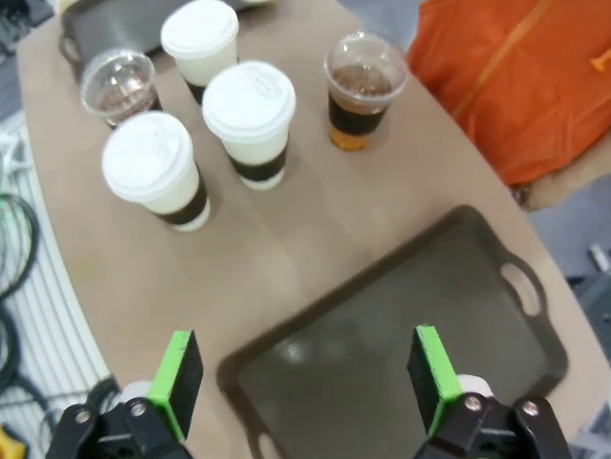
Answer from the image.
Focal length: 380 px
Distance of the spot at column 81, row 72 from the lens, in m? 0.519 meters.
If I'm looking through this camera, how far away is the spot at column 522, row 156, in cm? 52.7 centimeters.
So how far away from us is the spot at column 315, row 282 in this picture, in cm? 45.3 centimeters.
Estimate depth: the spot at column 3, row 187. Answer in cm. 62.0 centimeters.
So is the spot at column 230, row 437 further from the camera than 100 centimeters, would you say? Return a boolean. False
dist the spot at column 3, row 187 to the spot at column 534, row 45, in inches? 38.9 inches.
